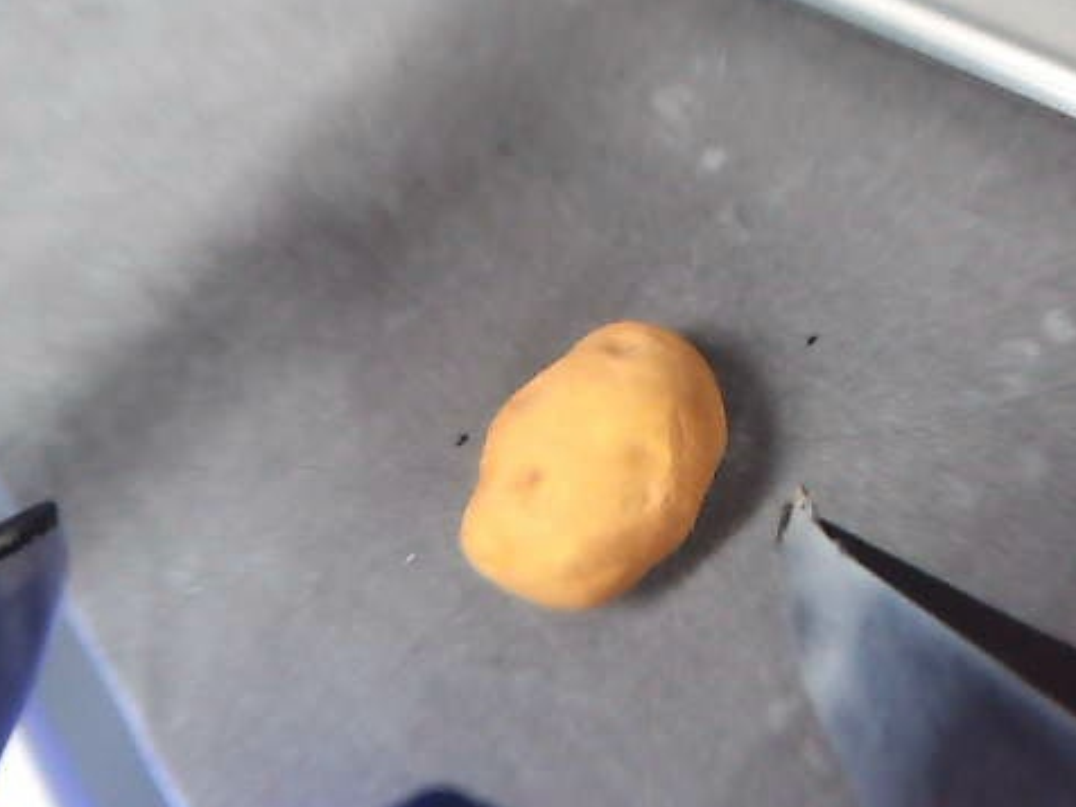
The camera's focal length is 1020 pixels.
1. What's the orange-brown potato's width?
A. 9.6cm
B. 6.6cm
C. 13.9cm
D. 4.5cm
B
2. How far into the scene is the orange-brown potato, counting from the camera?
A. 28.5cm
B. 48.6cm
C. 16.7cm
A
